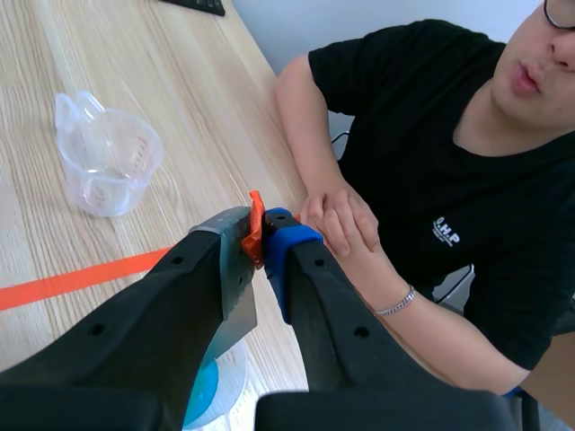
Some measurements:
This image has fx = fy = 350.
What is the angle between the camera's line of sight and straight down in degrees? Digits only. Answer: 44
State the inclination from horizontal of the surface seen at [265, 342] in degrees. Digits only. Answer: 0
